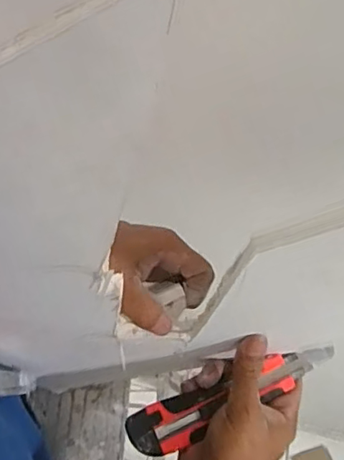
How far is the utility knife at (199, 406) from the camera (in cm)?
42.1
